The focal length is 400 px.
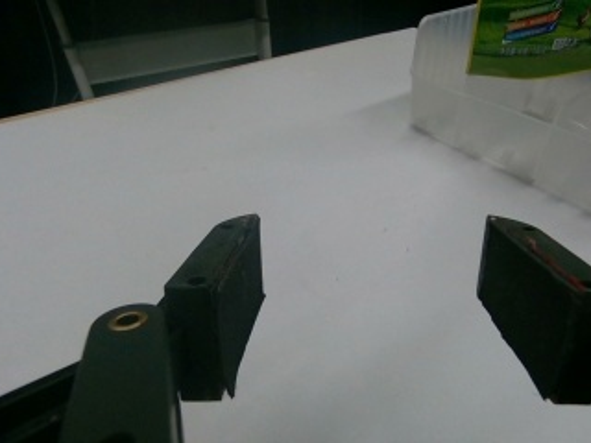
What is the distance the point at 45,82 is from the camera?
156.3cm

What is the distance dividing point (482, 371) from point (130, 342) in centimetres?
17.7

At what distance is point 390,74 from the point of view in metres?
0.479

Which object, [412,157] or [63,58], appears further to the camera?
[63,58]

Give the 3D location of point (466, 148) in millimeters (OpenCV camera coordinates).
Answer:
(146, -62, 330)

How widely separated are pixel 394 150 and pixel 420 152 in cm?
2.2

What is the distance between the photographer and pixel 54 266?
0.824 feet

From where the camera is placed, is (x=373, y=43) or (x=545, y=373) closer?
(x=545, y=373)

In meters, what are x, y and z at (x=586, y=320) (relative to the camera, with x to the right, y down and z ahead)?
(0.050, 0.017, 0.064)

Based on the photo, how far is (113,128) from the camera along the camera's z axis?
385mm

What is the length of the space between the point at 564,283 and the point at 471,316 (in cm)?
15.6

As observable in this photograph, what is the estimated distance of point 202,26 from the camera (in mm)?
1617

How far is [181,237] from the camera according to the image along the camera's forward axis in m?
0.268

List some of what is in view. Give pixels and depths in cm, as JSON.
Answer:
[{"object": "tub", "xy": [578, 139], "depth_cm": 24.6}]

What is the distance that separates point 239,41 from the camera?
67.22 inches

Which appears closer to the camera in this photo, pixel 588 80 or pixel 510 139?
pixel 510 139

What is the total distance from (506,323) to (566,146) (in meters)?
0.229

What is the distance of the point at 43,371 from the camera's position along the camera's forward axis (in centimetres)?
19.9
